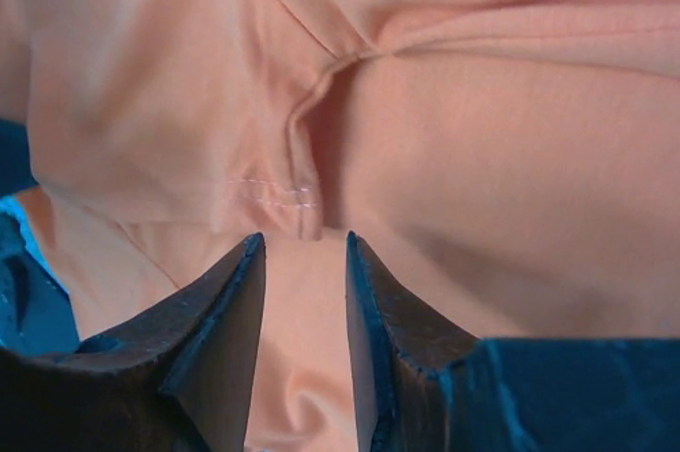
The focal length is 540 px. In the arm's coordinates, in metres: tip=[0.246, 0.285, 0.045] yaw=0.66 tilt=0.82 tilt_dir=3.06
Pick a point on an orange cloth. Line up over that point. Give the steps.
Orange cloth: at (473, 63)
Going straight down, the gripper lands at: (365, 214)
Error right in the image: about 0.033 m
Error up in the image: about 0.050 m
Image right, in the arm's axes = (cos(yaw), sin(yaw)) = (cos(0.66), sin(0.66)) = (0.790, 0.613)
Image up, in the arm's axes = (-sin(yaw), cos(yaw)) = (-0.613, 0.790)
Move = error right * image right + error up * image up = 0.033 * (0.790, 0.613) + 0.050 * (-0.613, 0.790) = (-0.005, 0.060) m
Goal = tip + move = (0.246, 0.285) + (-0.005, 0.060) = (0.241, 0.345) m
Length of the move = sqrt((-0.005)^2 + 0.060^2) = 0.060 m
Already lined up (within 0.02 m)? 0.060 >= 0.02, so no
